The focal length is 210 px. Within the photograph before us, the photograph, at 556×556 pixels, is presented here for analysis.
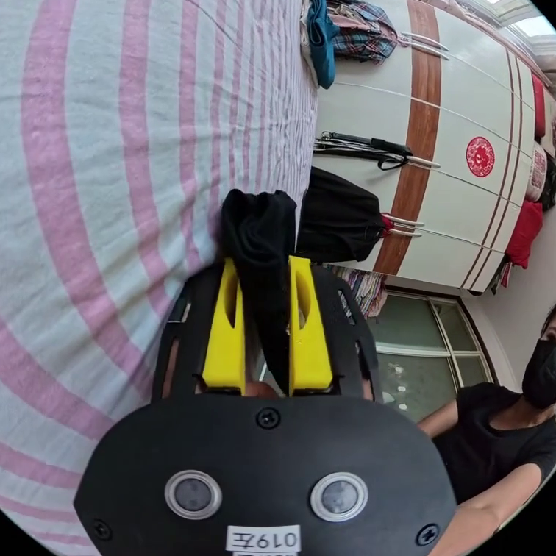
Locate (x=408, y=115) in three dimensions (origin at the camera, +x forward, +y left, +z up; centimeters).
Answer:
(102.8, -98.0, 112.8)

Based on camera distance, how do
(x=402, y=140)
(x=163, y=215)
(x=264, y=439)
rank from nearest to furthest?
(x=264, y=439) < (x=163, y=215) < (x=402, y=140)

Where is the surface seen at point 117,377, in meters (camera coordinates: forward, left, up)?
(0.073, 0.074, -0.049)

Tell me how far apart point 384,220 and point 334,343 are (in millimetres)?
1723

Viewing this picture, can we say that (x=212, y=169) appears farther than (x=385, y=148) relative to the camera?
No

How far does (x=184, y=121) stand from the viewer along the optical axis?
0.083 metres

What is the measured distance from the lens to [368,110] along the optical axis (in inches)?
42.81

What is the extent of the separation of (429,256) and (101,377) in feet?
7.152

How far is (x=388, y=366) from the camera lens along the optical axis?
1993 mm

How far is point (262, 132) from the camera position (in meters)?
0.212

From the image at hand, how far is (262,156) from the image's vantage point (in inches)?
9.02

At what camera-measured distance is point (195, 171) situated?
0.109 m

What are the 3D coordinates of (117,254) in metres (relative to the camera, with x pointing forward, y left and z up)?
(0.066, 0.063, 0.008)

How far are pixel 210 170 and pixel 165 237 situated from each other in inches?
2.51

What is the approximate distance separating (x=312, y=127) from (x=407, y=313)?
2657 mm

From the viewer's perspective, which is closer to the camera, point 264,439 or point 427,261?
point 264,439

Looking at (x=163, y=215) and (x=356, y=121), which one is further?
(x=356, y=121)

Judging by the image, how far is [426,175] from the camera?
1.254 meters

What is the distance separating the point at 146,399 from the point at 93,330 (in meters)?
0.065

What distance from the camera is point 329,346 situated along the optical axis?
0.077 metres

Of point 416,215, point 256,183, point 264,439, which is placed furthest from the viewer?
point 416,215

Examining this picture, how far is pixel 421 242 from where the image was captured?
5.180 ft

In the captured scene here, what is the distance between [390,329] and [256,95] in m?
2.694
